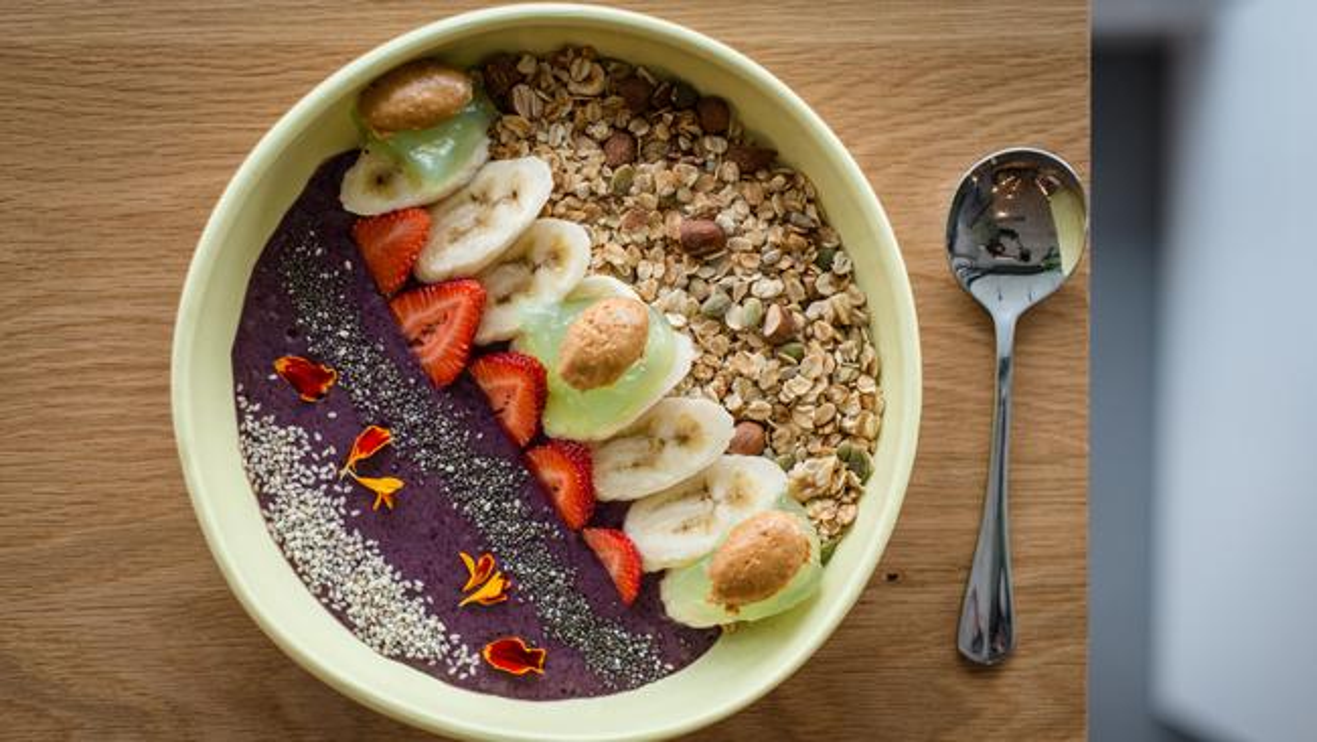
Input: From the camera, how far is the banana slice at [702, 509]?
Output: It's roughly 63.2 centimeters from the lens.
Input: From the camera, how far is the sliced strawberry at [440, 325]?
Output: It's roughly 62.7 centimeters from the lens.
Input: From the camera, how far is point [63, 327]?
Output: It's roughly 63.7 centimeters from the lens.
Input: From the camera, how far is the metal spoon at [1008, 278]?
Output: It's roughly 63.7 centimeters from the lens.
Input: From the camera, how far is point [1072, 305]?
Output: It's roughly 64.7 centimeters from the lens.
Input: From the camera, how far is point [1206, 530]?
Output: It's roughly 72.1 centimeters from the lens.
